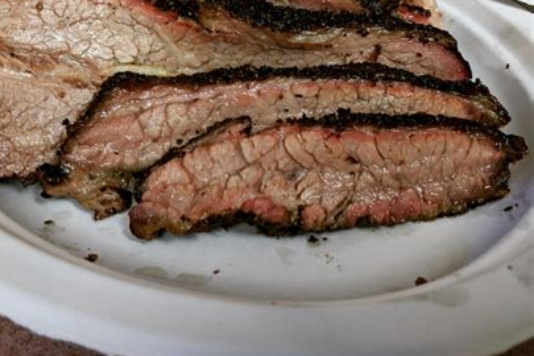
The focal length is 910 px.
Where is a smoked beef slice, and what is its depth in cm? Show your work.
Location: (220, 99)
Edges: (46, 166), (477, 83)
Apparent size = sqrt((477 - 46)**2 + (166 - 83)**2) = 439 px
Real size ~ 16.6 cm
Depth = focal length * real size / apparent size = 910 * 16.6 / 439 = 34.4 cm
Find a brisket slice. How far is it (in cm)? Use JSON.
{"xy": [150, 48], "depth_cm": 35.6}
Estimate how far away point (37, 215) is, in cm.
33.9
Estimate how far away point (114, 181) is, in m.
0.342
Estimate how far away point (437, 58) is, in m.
0.375
